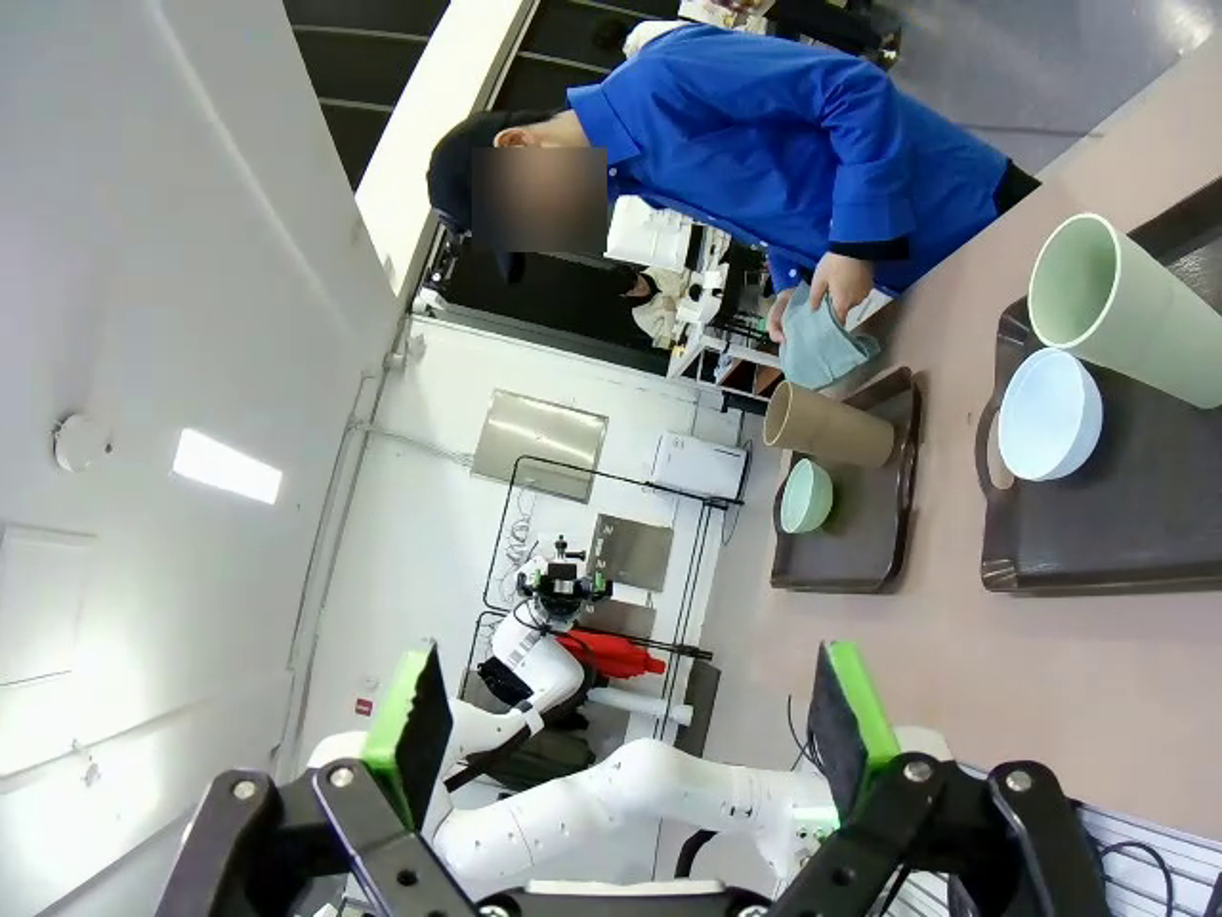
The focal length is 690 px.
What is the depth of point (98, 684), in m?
1.69
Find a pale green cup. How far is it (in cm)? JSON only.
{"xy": [1152, 333], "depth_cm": 30.6}
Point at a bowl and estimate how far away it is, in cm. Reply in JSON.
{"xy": [1051, 421], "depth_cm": 48.4}
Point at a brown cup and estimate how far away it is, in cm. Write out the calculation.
Position in the image: (808, 421)
Endpoints: (823, 456), (836, 403)
Size in pixels = sqrt((836 - 823)^2 + (456 - 403)^2) = 55 px
Actual size: about 7.0 cm
Depth = focal length * actual size / size in pixels = 690 * 7.0 / 55 = 87.8 cm
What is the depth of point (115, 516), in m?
1.70
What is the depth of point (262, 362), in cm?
250.0
